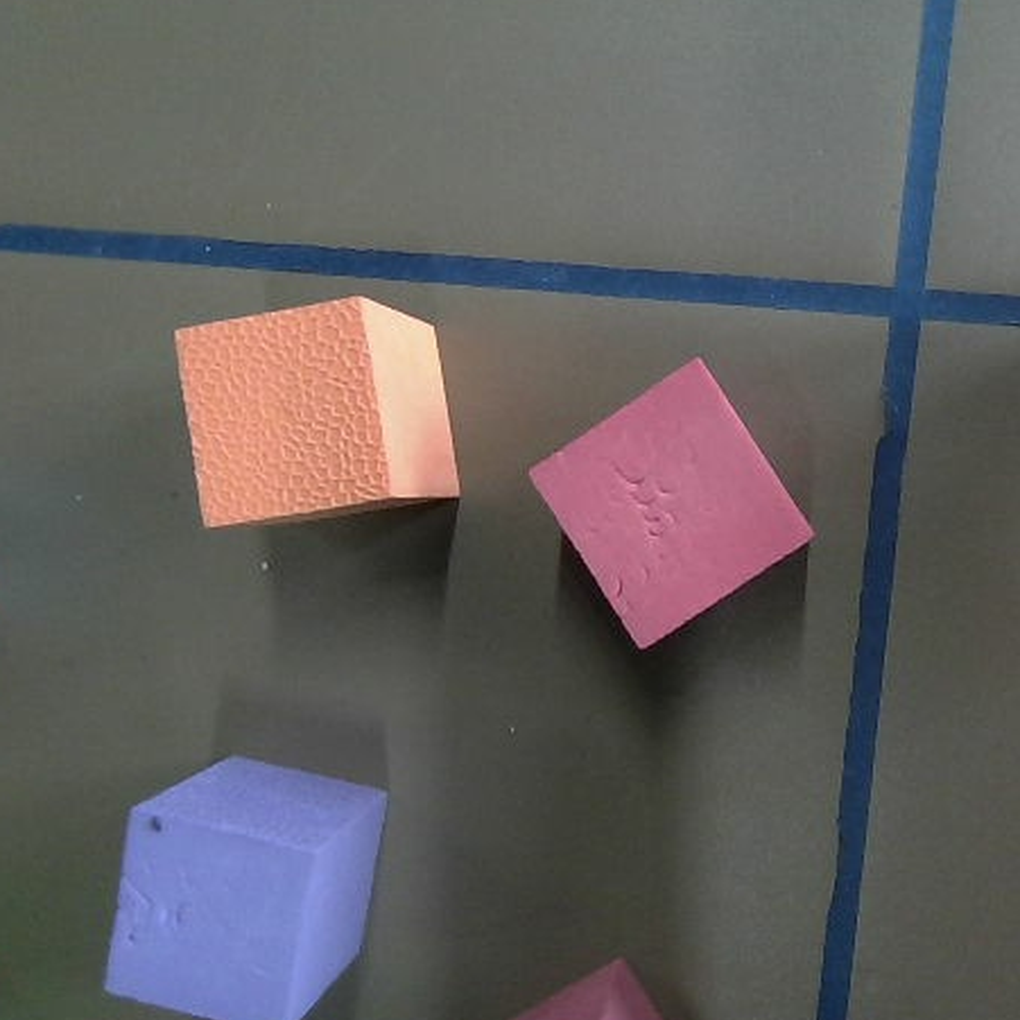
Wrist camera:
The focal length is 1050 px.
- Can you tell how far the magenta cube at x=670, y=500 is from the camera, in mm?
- About 297mm from the camera.
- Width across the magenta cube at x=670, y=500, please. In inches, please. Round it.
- About 2in.
